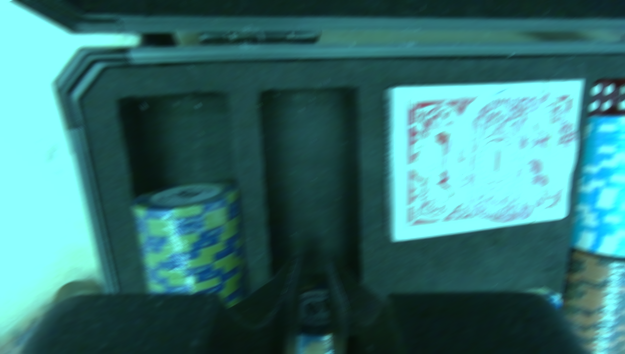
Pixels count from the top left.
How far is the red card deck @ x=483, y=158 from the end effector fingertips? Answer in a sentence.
I estimate 8.6 cm.
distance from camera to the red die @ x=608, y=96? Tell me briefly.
About 15.7 cm.
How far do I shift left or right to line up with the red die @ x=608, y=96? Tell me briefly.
Roughly 14.7 cm right for the red die @ x=608, y=96.
